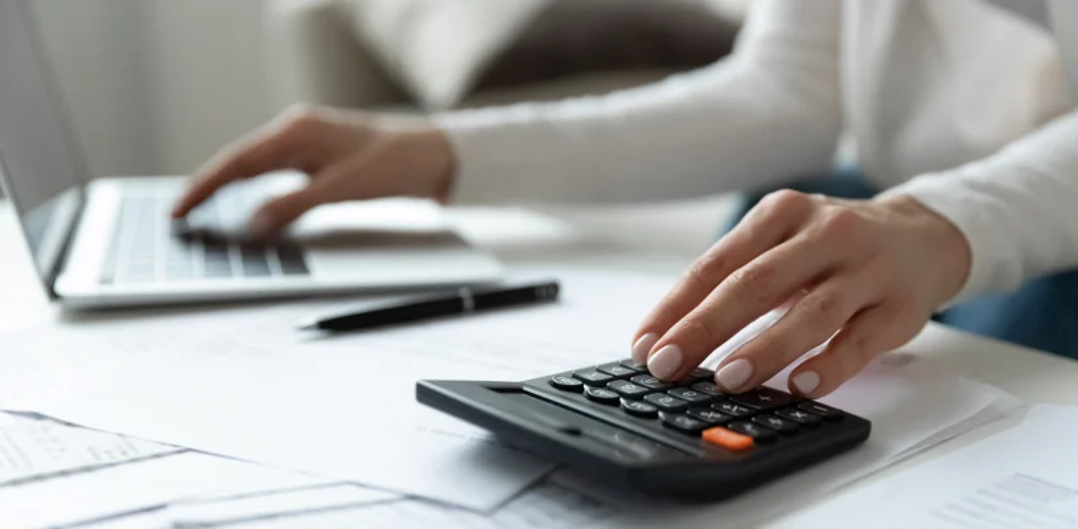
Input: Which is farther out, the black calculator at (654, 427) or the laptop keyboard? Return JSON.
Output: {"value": "laptop keyboard"}
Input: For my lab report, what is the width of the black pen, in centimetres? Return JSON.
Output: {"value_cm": 0.9}
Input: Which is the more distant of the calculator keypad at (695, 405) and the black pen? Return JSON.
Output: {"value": "black pen"}
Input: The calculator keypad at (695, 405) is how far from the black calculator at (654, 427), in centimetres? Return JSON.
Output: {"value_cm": 2.6}
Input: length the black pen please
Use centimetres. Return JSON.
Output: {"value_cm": 13.0}
